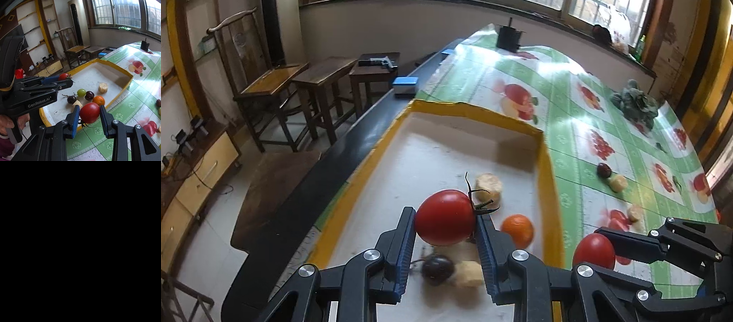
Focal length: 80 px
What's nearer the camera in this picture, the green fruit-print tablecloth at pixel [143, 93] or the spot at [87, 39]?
The green fruit-print tablecloth at pixel [143, 93].

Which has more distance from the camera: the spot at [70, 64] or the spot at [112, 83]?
The spot at [70, 64].

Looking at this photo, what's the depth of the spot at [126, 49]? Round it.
35cm.

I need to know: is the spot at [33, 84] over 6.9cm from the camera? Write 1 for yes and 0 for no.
1

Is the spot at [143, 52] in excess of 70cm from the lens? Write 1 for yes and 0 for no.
0

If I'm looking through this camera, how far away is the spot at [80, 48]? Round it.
146cm.

